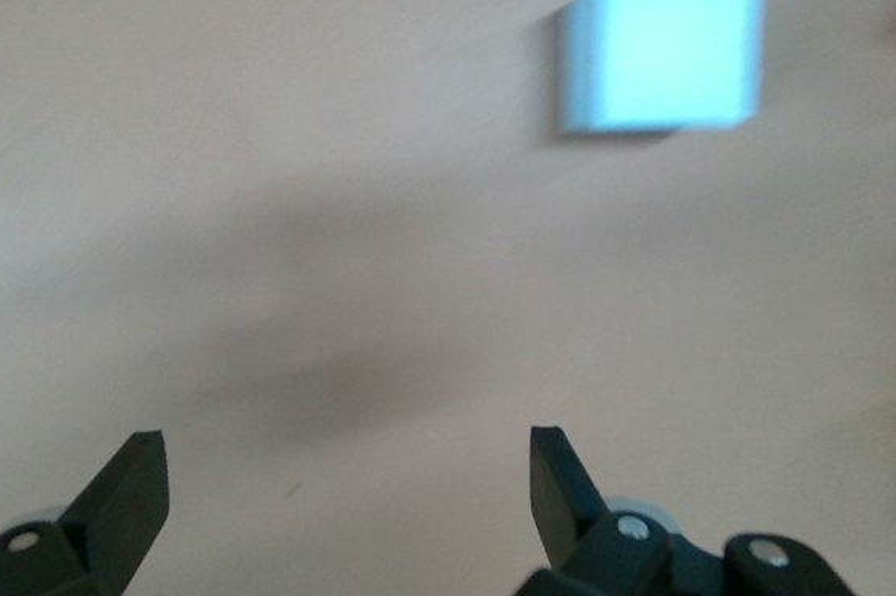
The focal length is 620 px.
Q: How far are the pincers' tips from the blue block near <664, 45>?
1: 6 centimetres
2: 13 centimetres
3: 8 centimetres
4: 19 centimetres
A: 4
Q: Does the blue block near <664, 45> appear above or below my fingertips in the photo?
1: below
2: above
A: 2
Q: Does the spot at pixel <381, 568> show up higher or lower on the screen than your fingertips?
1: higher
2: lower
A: 2
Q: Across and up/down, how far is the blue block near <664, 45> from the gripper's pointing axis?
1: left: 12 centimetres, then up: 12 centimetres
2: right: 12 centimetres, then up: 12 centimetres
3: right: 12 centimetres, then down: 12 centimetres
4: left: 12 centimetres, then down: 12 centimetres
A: 2
